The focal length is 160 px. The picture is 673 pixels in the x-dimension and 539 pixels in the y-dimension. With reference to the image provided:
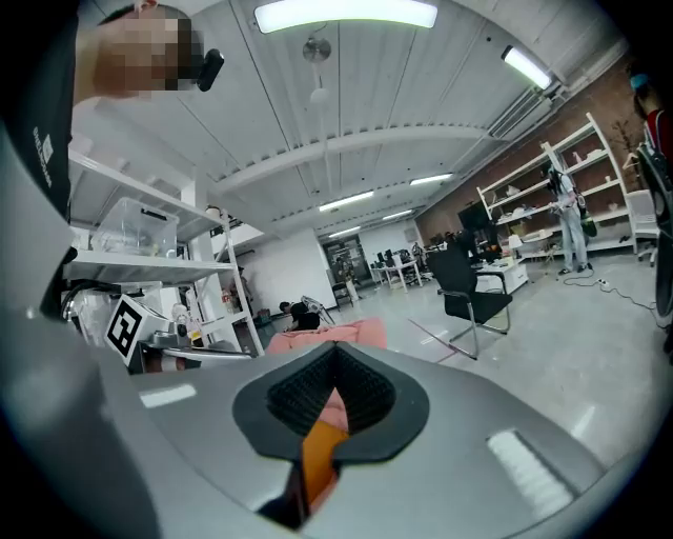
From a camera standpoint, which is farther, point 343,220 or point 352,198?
point 343,220

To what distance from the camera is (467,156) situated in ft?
9.024

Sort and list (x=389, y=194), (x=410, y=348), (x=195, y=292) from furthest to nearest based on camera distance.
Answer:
(x=389, y=194)
(x=410, y=348)
(x=195, y=292)

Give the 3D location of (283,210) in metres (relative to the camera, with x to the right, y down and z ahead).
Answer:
(-1.254, -1.212, 3.510)

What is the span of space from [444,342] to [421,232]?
4.523 m

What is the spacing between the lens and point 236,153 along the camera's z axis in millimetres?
1566

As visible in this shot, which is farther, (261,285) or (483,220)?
(261,285)

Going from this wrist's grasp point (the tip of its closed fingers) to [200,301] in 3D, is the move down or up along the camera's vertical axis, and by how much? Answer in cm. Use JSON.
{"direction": "down", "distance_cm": 34.9}

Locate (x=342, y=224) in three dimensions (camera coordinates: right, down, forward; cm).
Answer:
(15.7, -117.1, 491.1)

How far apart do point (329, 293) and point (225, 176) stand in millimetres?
3797

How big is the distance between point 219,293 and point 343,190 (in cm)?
318.5

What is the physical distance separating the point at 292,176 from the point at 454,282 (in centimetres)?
275.2

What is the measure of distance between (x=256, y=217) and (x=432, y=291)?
4234mm

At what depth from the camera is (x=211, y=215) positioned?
1107mm

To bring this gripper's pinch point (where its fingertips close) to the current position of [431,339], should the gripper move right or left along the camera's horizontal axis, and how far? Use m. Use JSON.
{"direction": "right", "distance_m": 1.132}

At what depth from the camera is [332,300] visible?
183.11 inches

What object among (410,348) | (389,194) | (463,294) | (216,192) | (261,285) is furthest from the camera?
(261,285)

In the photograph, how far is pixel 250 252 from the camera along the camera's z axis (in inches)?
184.11

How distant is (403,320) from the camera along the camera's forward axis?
2.465 meters

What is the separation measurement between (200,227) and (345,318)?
10.751 ft

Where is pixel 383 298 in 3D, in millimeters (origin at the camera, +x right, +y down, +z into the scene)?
(1274, 1007, 4256)

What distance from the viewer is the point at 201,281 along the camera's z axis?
4.327 feet

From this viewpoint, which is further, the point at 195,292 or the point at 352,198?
the point at 352,198

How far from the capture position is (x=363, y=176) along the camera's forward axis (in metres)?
3.138

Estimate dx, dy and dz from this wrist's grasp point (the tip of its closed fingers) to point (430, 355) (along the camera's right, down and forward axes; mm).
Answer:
(968, 908, 1261)

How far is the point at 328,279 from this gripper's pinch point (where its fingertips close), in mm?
4661

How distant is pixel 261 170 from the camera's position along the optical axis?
1.855 meters
